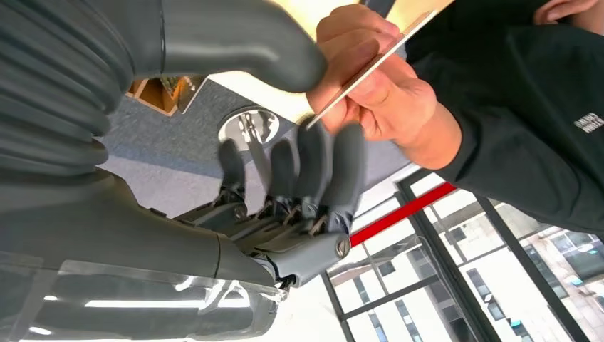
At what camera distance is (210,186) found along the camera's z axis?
205.6 cm

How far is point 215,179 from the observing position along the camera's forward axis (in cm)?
201.5
